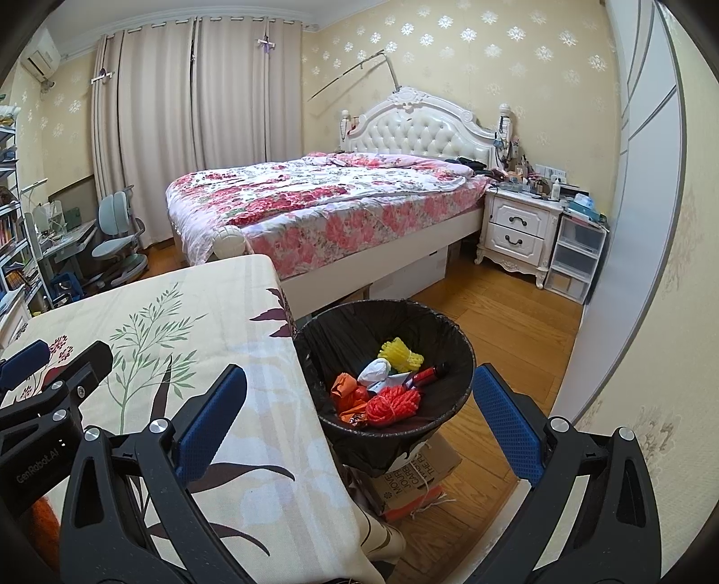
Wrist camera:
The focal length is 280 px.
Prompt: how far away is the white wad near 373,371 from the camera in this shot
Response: 43.6 cm

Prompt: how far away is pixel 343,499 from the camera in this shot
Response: 16.3 cm

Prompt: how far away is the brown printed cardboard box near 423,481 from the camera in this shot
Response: 43.3 cm

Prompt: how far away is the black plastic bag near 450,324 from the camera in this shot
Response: 42.7 cm

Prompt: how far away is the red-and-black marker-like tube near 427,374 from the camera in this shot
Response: 42.8 cm

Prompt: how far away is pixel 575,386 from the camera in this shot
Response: 61.9 cm

